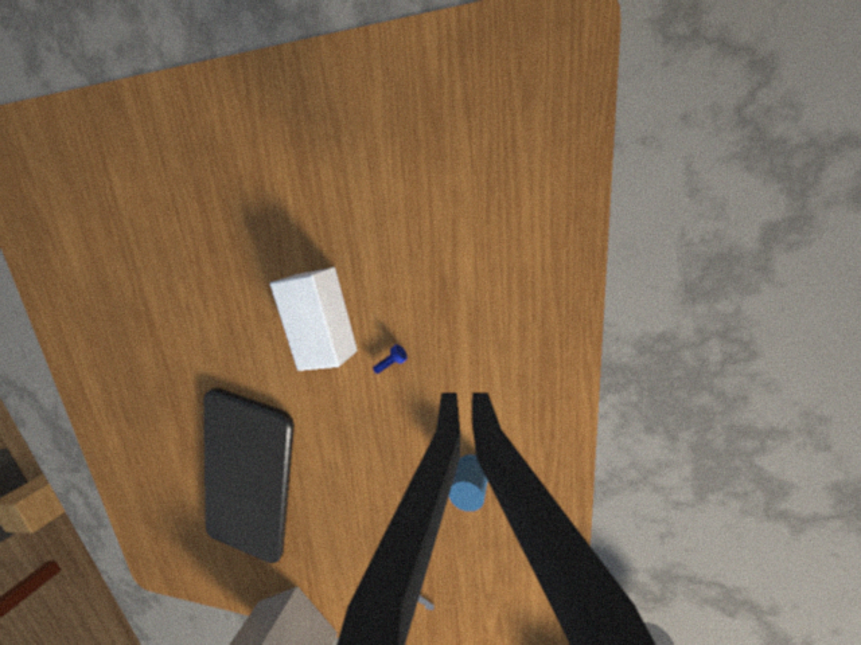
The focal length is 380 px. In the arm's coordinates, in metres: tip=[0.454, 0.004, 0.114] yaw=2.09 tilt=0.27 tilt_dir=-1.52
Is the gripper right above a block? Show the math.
Block: pixel (315, 319)
Where the gripper would land: (487, 340)
Gap right in the picture ≈ -0.093 m
Gap up in the picture ≈ 0.015 m
Picture right, in the arm's axes = (cos(yaw), sin(yaw)) = (cos(2.09), sin(2.09)) = (-0.496, 0.868)
Picture up, in the arm's axes = (-sin(yaw), cos(yaw)) = (-0.868, -0.496)
Move = gap right × picture right + gap up × picture up = -0.093 × (-0.496, 0.868) + 0.015 × (-0.868, -0.496) = (0.033, -0.088) m
Goal = tip + move = (0.454, 0.004) + (0.033, -0.088) = (0.487, -0.084) m
Distance to move = √(0.033² + (-0.088)²) = 0.094 m
Lined up (within 0.02 m)? 0.094 ≥ 0.02, so no
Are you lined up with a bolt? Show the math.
Bolt: pixel (389, 360)
Where the gripper would land: (487, 340)
Gap right in the picture ≈ -0.058 m
Gap up in the picture ≈ -0.014 m
Picture right, in the arm's axes = (cos(yaw), sin(yaw)) = (cos(2.09), sin(2.09)) = (-0.496, 0.868)
Picture up, in the arm's axes = (-sin(yaw), cos(yaw)) = (-0.868, -0.496)
Move = gap right × picture right + gap up × picture up = -0.058 × (-0.496, 0.868) + (-0.014) × (-0.868, -0.496) = (0.041, -0.043) m
Goal = tip + move = (0.454, 0.004) + (0.041, -0.043) = (0.495, -0.039) m
Distance to move = √(0.041² + (-0.043)²) = 0.059 m
Lined up (within 0.02 m)? 0.059 ≥ 0.02, so no
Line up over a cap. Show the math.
Cap: pixel (468, 485)
Where the gripper would land: (487, 340)
Gap right in the picture ≈ -0.005 m
Gap up in the picture ≈ -0.081 m
Picture right, in the arm's axes = (cos(yaw), sin(yaw)) = (cos(2.09), sin(2.09)) = (-0.496, 0.868)
Picture up, in the arm's axes = (-sin(yaw), cos(yaw)) = (-0.868, -0.496)
Move = gap right × picture right + gap up × picture up = -0.005 × (-0.496, 0.868) + (-0.081) × (-0.868, -0.496) = (0.073, 0.036) m
Goal = tip + move = (0.454, 0.004) + (0.073, 0.036) = (0.527, 0.040) m
Distance to move = √(0.073² + 0.036²) = 0.081 m
Lined up already (within 0.02 m)? 0.081 ≥ 0.02, so no
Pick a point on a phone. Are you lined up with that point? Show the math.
Phone: pixel (246, 473)
Where the gripper would land: (487, 340)
Gap right in the picture ≈ -0.179 m
Gap up in the picture ≈ -0.120 m
Picture right, in the arm's axes = (cos(yaw), sin(yaw)) = (cos(2.09), sin(2.09)) = (-0.496, 0.868)
Picture up, in the arm's axes = (-sin(yaw), cos(yaw)) = (-0.868, -0.496)
Move = gap right × picture right + gap up × picture up = -0.179 × (-0.496, 0.868) + (-0.120) × (-0.868, -0.496) = (0.193, -0.096) m
Goal = tip + move = (0.454, 0.004) + (0.193, -0.096) = (0.647, -0.092) m
Distance to move = √(0.193² + (-0.096)²) = 0.216 m
Lined up (within 0.02 m)? 0.216 ≥ 0.02, so no
